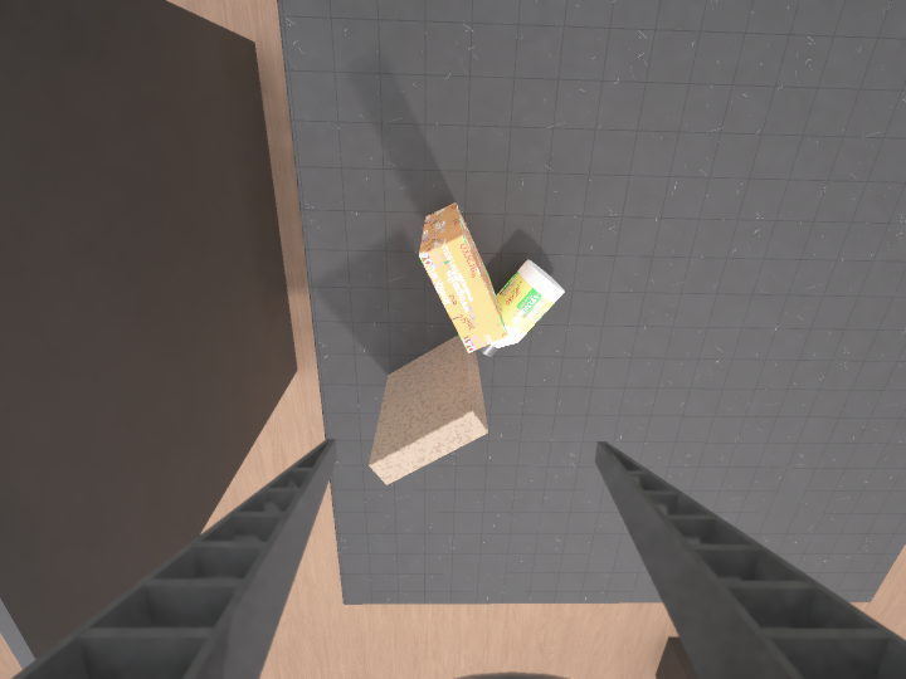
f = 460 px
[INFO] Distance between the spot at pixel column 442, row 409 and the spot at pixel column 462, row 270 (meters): 0.136 metres
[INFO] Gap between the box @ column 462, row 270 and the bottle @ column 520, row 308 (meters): 0.014 metres
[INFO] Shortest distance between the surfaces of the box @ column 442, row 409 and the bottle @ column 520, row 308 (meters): 0.007 metres
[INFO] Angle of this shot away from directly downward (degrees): 25°
